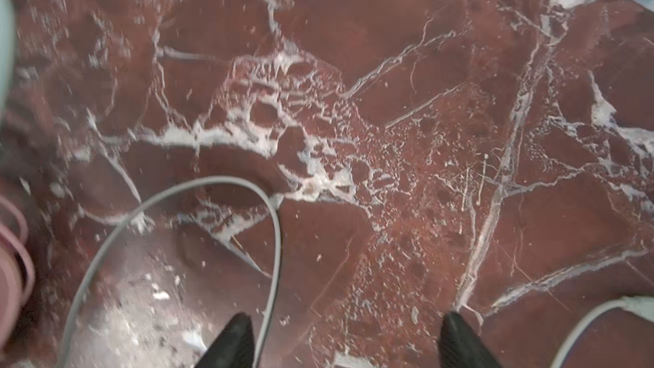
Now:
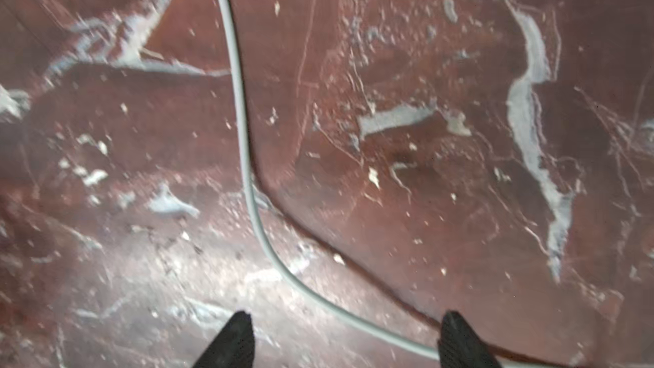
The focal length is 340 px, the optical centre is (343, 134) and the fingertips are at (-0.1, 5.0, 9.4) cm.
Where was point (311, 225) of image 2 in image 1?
out of view
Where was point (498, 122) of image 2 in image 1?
out of view
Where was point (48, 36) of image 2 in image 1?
[186, 199]
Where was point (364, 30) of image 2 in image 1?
[361, 298]
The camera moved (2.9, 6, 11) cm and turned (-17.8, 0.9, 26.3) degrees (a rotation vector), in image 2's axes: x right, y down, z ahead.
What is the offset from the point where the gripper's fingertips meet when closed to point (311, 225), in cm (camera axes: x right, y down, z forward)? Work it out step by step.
In image 1: out of view, so can't triangulate
Depth by eye ≈ 16.0 cm
Right of the camera ≈ -1.5 cm
Down from the camera ≈ 4.0 cm
From the fingertips = (right, down, depth) - fingertips = (-1.5, 4.0, 16.0) - (-0.1, 5.0, 9.4) = (-1.4, -1.0, 6.6) cm
Would closing now pinch that exact spot? no
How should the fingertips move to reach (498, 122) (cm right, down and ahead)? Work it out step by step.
In image 1: out of view, so can't triangulate
Depth by eye ≈ 14.9 cm
Right of the camera = (x - centre x) · depth / focal length = (498 - 343) · 14.9 / 340 = 6.8 cm
Down from the camera = (y - centre y) · depth / focal length = (122 - 134) · 14.9 / 340 = -0.5 cm
From the fingertips = (right, down, depth) - fingertips = (6.8, -0.5, 14.9) - (-0.1, 5.0, 9.4) = (6.9, -5.5, 5.5) cm
Would closing now pinch that exact spot? no
